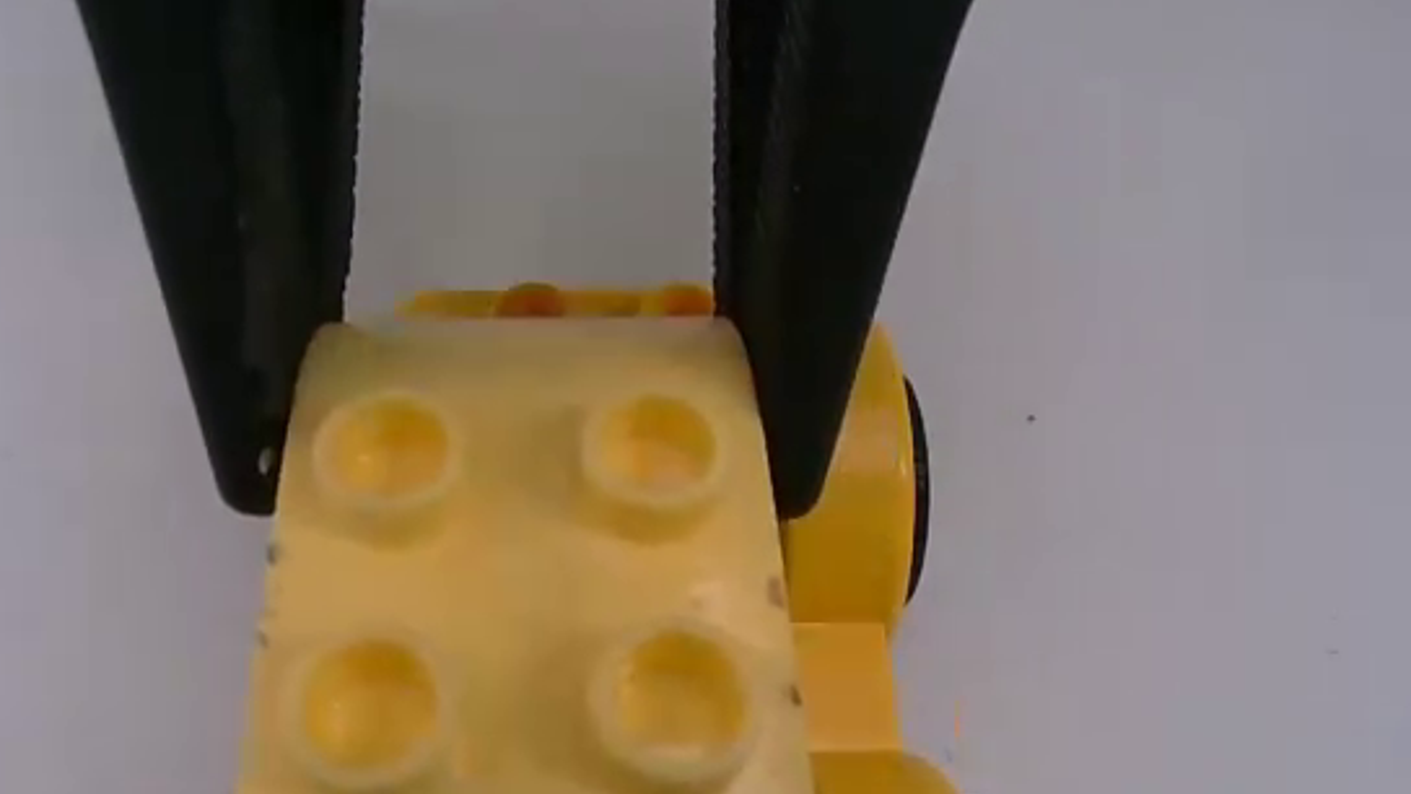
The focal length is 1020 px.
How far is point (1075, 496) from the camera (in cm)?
12.6
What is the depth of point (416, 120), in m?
0.16
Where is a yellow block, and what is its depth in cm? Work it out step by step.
Pixel: (525, 709)
Edges: (262, 624), (783, 611)
Apparent size = √((783 - 262)² + (624 - 611)²) = 521 px
True size ≈ 3.3 cm
Distance = focal length × true size / apparent size = 1020 × 3.3 / 521 = 6.5 cm
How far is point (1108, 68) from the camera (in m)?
0.17
